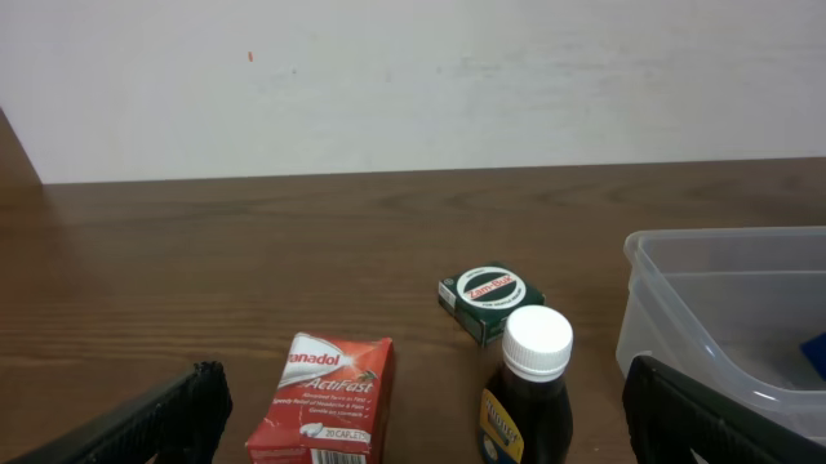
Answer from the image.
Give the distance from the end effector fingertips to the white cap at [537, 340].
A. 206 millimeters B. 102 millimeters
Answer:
B.
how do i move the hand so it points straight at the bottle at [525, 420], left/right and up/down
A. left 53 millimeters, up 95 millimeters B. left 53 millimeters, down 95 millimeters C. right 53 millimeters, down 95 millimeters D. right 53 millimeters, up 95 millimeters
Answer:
C.
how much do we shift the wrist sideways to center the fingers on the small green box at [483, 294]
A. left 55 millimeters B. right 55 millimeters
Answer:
B.
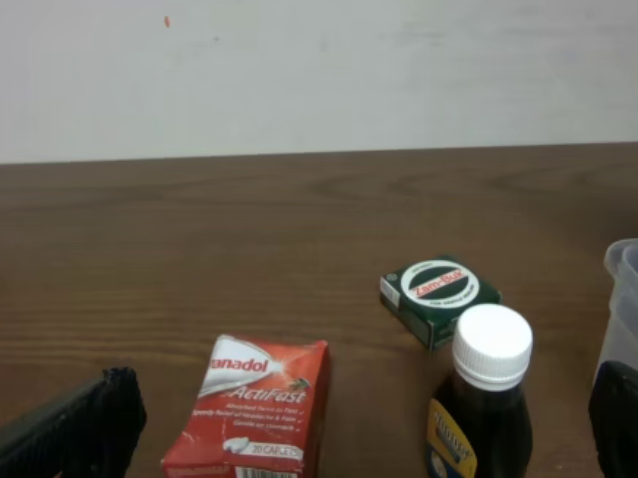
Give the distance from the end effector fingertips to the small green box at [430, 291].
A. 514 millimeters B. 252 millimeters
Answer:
B.
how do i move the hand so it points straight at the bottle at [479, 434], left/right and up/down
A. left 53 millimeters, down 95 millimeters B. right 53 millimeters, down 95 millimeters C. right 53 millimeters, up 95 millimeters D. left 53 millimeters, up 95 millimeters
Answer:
B.
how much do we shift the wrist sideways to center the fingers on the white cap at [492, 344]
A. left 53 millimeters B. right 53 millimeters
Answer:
B.
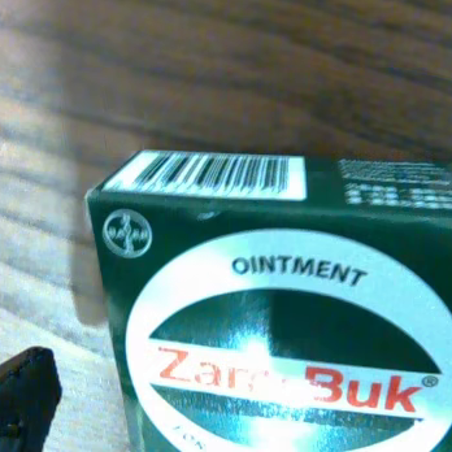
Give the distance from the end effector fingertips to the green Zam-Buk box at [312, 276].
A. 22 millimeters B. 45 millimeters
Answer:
B.
